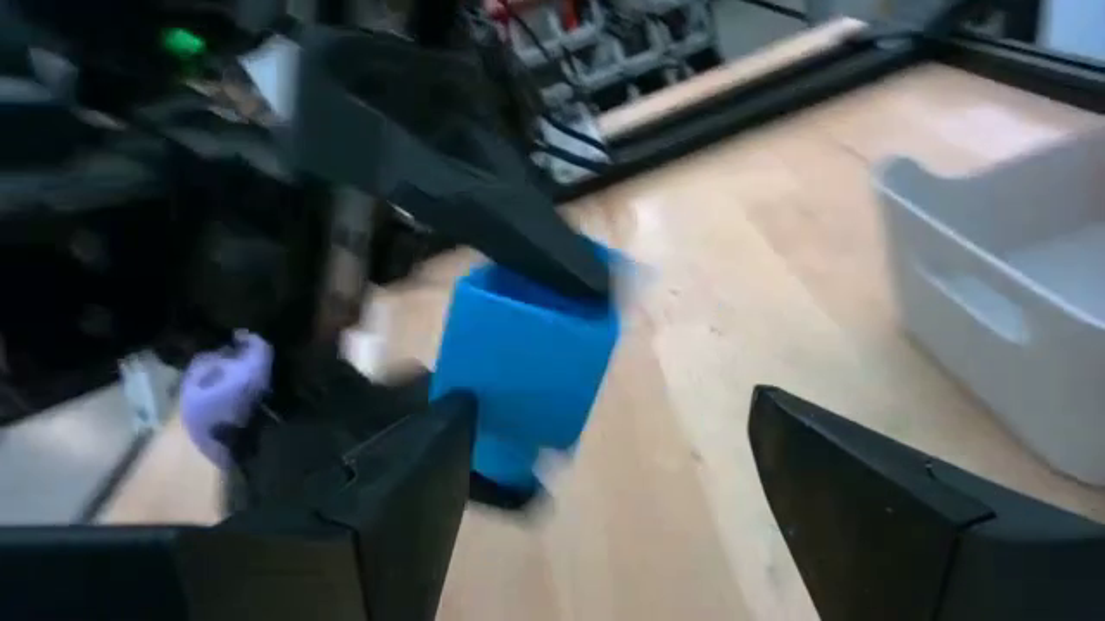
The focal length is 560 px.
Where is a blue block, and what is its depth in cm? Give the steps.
Position in the image: (527, 342)
Edges: (439, 356), (593, 403)
Size in pixels = √((593 − 439)² + (403 − 356)²) = 161 px
Physical size ≈ 3.1 cm
Distance from the camera = focal length × physical size / size in pixels = 560 × 3.1 / 161 = 10.8 cm
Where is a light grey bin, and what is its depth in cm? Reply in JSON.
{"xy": [995, 233], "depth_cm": 26.8}
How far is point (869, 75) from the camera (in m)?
0.474
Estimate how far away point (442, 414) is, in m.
0.091
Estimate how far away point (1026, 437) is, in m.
0.207
